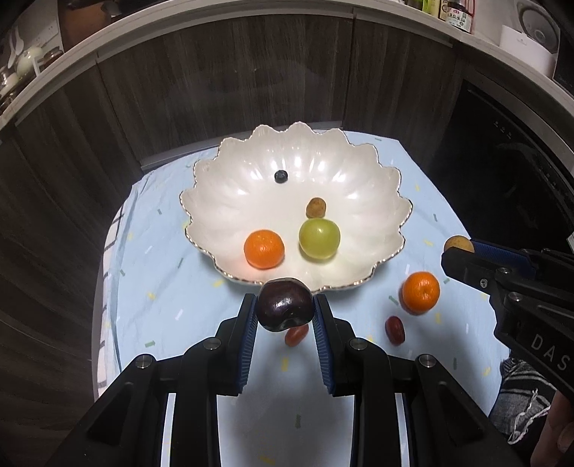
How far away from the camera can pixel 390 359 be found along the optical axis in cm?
7.2

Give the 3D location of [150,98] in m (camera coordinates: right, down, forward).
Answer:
(-0.316, -0.318, 0.406)

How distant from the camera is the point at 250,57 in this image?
405 millimetres

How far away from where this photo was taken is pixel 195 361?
2.58 inches

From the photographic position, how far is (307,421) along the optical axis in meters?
0.175

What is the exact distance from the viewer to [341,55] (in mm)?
435

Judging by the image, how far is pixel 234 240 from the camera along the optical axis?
294mm

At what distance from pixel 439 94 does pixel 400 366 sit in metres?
0.839

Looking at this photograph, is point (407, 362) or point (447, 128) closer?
point (407, 362)

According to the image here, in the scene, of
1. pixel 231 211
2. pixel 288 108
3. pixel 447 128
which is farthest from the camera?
pixel 447 128

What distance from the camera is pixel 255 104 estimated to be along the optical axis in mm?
509

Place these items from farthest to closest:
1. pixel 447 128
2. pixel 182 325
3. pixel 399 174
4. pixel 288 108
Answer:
pixel 447 128
pixel 288 108
pixel 399 174
pixel 182 325

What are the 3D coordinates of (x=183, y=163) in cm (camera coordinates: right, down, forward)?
(-20.3, -13.9, 41.0)

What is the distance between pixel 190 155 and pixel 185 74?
201 mm

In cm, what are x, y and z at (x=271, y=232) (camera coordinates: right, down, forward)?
(-1.8, -0.1, 26.6)

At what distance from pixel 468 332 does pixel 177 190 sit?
49.6cm

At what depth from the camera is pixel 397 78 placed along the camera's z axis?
1.629 ft

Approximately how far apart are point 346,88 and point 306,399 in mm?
655

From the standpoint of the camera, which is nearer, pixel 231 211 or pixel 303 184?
pixel 231 211

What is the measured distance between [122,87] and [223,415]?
63.3 cm

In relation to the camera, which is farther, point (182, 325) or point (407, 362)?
point (182, 325)

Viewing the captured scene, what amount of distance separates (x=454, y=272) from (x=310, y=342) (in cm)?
16.7

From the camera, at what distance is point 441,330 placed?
0.722 ft
